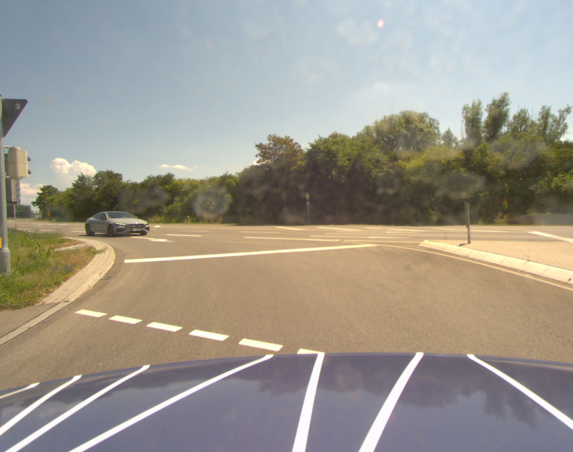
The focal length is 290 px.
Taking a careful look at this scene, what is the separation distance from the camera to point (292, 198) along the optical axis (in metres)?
34.3

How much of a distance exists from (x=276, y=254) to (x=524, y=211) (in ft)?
79.1

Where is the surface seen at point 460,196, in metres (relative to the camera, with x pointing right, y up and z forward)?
(16.13, 2.72, 24.97)

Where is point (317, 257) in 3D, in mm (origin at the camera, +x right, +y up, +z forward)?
(981, -942, 8693)

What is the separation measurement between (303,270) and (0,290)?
5554mm

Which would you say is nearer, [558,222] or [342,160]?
[558,222]

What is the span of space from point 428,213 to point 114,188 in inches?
2228

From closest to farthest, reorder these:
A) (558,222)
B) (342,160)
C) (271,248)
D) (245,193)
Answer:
(271,248)
(558,222)
(342,160)
(245,193)

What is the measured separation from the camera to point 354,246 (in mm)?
10888

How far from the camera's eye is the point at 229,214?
40.0 meters

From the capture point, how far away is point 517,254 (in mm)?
6966

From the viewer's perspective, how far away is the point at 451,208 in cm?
2521

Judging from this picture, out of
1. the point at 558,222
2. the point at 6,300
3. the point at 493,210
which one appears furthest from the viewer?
the point at 493,210

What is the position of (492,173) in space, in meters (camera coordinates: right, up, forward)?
(18.57, 4.69, 23.85)

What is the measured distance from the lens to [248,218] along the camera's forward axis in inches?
1465

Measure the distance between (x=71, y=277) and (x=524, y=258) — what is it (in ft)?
33.8

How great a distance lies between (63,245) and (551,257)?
16731mm

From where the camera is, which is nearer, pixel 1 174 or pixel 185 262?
pixel 1 174

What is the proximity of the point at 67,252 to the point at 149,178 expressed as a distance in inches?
1781

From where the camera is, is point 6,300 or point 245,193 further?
point 245,193

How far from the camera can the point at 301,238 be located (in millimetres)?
14397

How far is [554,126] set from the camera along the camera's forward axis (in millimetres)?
28845

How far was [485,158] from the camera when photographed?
2463cm
